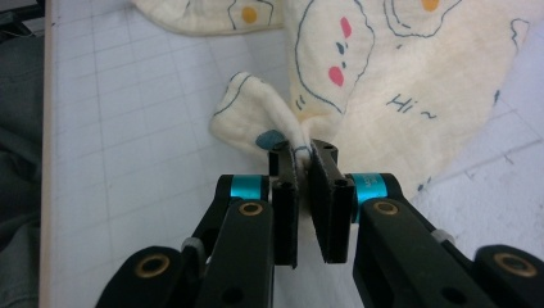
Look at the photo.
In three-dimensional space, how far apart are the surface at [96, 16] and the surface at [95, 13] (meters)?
0.003 meters
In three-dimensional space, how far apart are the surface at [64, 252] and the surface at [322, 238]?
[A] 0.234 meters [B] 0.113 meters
B
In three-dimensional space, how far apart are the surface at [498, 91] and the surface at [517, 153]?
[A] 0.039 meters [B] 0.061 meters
A
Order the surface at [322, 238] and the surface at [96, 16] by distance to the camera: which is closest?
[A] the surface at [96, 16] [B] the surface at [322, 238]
B
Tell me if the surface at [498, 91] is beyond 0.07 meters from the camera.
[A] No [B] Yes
B
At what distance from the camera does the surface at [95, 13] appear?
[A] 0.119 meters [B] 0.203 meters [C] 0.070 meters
B
